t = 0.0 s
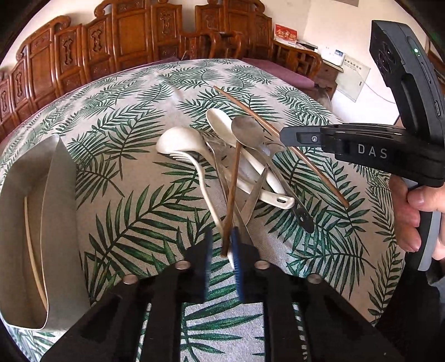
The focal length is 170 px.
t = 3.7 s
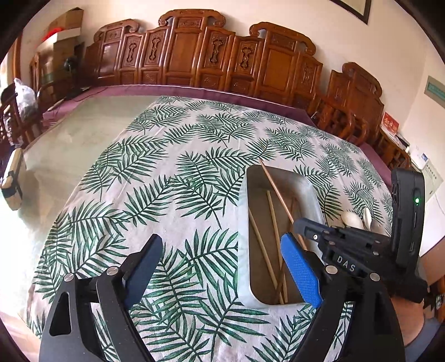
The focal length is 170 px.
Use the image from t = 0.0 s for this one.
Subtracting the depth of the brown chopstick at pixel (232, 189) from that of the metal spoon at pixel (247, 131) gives 4.6 centimeters.
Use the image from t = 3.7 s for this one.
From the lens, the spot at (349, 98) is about 98.7 centimeters away.
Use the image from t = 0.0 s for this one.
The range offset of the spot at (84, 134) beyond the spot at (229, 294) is 9.0 centimeters.
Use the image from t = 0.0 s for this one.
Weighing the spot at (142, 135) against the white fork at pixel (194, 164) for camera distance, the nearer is the white fork at pixel (194, 164).
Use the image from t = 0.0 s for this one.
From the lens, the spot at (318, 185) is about 18.7 centimeters away.
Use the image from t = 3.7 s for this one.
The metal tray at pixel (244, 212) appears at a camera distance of 21.5 centimeters.
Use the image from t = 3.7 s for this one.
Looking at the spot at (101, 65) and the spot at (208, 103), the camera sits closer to the spot at (208, 103).
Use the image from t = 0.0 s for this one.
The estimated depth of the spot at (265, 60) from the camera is 114.9 centimeters.
